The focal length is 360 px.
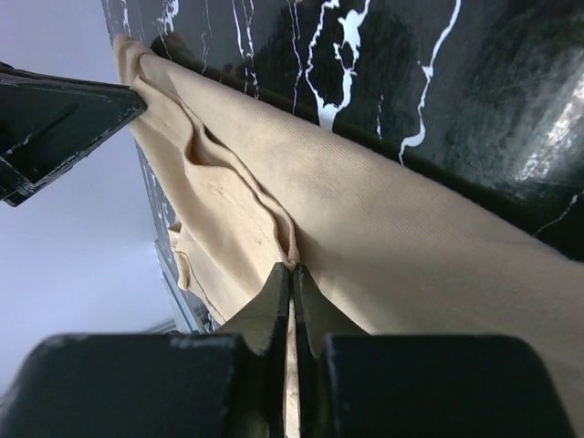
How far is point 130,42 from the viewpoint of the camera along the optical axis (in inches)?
10.39

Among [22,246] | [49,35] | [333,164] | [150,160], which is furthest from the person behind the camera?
[22,246]

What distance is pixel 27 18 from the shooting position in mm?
393

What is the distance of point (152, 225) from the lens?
2.164 ft

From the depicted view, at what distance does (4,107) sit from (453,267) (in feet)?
0.777

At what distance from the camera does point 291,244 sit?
14.4cm

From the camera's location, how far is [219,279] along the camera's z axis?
24.7 cm

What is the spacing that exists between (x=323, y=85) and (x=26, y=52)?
1.504ft

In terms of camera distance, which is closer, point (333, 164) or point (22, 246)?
point (333, 164)

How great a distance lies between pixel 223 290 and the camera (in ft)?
0.815

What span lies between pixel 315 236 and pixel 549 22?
3.54 inches

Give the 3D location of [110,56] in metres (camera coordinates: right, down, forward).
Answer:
(-0.235, -0.212, 0.449)

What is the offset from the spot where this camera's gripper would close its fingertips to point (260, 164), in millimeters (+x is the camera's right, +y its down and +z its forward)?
(-13, -44, 3)

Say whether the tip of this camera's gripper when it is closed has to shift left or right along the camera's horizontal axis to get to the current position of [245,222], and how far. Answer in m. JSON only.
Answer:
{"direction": "left", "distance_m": 0.024}

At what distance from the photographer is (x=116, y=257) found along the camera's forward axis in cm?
66.9

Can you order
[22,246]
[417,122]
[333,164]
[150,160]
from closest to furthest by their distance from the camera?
[417,122], [333,164], [150,160], [22,246]

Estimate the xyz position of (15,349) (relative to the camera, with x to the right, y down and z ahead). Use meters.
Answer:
(-0.558, 0.253, 0.703)

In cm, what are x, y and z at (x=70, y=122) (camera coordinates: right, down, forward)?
(-13.2, -5.9, 20.8)

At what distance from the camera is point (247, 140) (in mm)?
155

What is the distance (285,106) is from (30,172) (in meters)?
0.166

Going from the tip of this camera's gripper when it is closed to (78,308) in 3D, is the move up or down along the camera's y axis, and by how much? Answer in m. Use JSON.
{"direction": "down", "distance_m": 0.154}

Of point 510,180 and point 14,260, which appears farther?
point 14,260

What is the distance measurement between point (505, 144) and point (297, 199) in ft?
0.245

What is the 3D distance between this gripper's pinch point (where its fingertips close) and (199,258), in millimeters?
143

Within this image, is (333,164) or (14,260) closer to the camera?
(333,164)

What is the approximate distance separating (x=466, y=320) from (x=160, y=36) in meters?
0.262

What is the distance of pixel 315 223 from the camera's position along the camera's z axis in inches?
5.12
